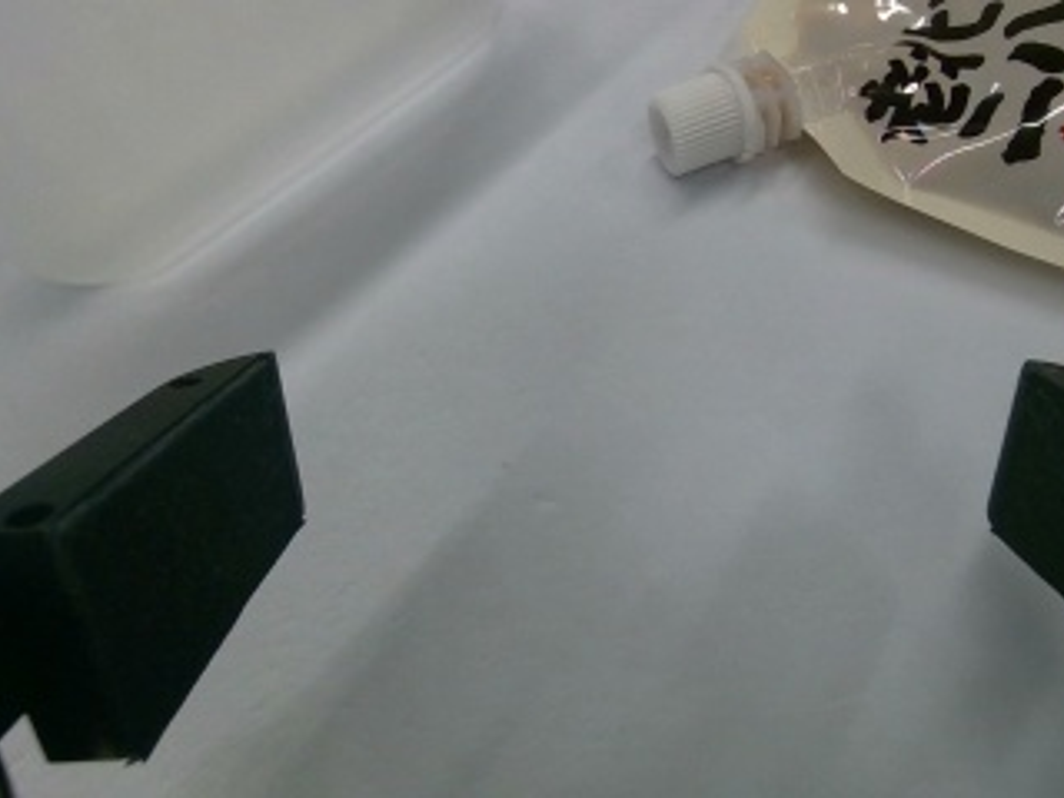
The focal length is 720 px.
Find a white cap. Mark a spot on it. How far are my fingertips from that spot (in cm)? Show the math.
Where the fingertips would meet: pixel (659, 412), depth ≈ 11.2 cm
White cap: pixel (706, 121), depth ≈ 14.3 cm
Forward = object depth - fingertip depth = 14.3 - 11.2 = 3.1 cm
Right of the fingertips ≈ 1.2 cm
Down from the fingertips ≈ -5.7 cm
Distance = √(forward² + right² + down²) = √(3.1² + 1.2² + (-5.7)²) = 6.6 cm
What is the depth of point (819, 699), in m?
0.106
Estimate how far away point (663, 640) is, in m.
0.112
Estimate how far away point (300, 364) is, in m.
0.145
